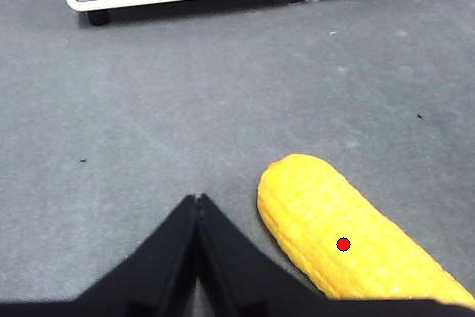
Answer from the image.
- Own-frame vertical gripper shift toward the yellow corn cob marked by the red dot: Down
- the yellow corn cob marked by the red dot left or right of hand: Right
